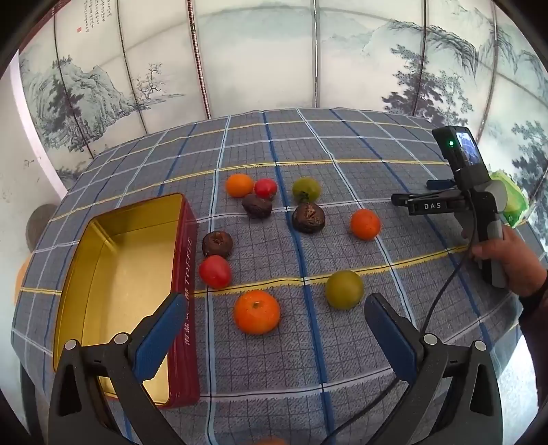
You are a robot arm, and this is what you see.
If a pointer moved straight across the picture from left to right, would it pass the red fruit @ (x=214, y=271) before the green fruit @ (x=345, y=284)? yes
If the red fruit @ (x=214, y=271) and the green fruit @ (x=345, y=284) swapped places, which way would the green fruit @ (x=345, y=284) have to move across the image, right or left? left
